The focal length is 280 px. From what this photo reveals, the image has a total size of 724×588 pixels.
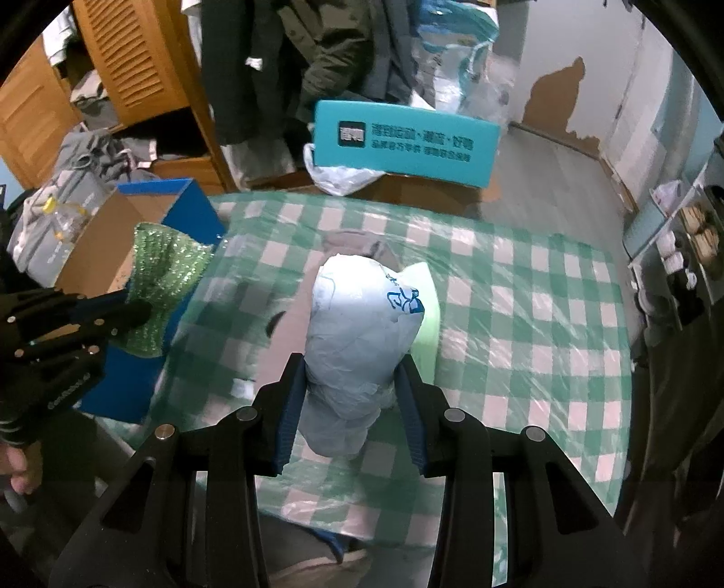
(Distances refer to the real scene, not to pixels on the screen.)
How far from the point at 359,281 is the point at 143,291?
15.9 cm

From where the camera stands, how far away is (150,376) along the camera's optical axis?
0.869 feet

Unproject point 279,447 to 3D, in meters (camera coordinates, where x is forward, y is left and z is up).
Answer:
(0.068, 0.020, -0.043)

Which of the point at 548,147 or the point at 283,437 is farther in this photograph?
the point at 548,147

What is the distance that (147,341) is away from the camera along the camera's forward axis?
168mm

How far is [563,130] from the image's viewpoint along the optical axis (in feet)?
3.35

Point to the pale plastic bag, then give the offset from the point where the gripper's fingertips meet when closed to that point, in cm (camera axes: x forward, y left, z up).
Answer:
(362, 335), offset (-2.4, -0.4, 2.0)

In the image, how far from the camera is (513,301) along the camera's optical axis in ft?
1.00

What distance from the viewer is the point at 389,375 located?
0.11m

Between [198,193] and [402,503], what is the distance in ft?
1.35

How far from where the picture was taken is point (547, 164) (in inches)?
38.74

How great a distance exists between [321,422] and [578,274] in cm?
39.0

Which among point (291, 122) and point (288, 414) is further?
point (291, 122)

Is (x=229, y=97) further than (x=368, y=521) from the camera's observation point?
Yes

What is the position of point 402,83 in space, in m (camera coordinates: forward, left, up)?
(0.388, -0.091, 0.371)

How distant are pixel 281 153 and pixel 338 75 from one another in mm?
456

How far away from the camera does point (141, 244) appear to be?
0.16 m

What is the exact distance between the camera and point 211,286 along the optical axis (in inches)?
12.89
